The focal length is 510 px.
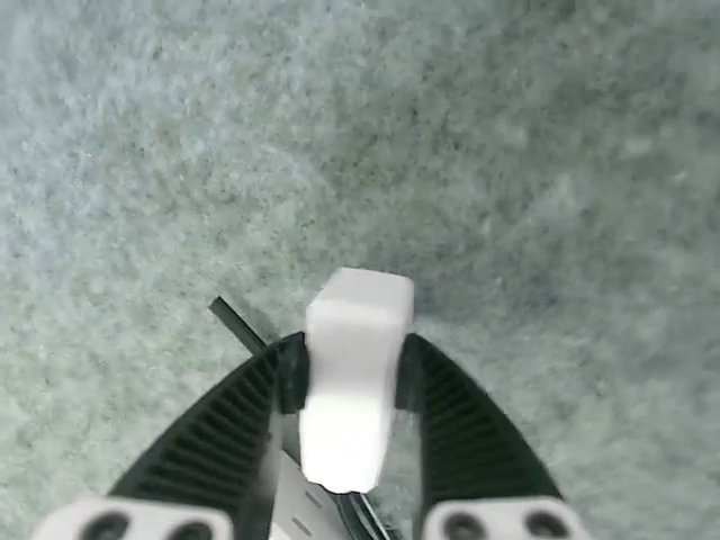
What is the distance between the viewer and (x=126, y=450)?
0.18m

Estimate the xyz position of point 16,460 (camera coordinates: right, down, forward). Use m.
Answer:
(-0.139, 0.074, 0.197)

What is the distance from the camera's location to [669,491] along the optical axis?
0.13 m

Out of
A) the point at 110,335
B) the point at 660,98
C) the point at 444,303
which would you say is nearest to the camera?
the point at 660,98

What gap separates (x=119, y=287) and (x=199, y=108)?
0.07 metres

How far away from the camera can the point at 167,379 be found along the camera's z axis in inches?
6.63

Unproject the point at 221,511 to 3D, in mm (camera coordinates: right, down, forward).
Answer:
(-23, 36, 77)

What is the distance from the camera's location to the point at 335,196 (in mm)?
141

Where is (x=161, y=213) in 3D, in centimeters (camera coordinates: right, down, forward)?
(-6.6, -1.8, 15.9)

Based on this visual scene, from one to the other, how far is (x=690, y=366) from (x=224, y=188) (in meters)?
0.13

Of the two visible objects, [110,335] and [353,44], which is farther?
[110,335]

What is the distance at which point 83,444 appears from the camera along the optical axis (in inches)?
7.26

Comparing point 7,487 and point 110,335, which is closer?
point 110,335

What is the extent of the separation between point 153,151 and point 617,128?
130 millimetres

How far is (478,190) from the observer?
12.9 centimetres

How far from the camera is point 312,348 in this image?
0.11m

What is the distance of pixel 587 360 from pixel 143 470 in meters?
0.10

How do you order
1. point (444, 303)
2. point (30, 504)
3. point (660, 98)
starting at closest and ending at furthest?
point (660, 98), point (444, 303), point (30, 504)

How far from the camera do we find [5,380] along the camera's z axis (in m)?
0.19

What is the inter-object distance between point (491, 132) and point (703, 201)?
50mm

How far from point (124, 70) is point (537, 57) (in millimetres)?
120

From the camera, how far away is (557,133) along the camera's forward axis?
0.12 m
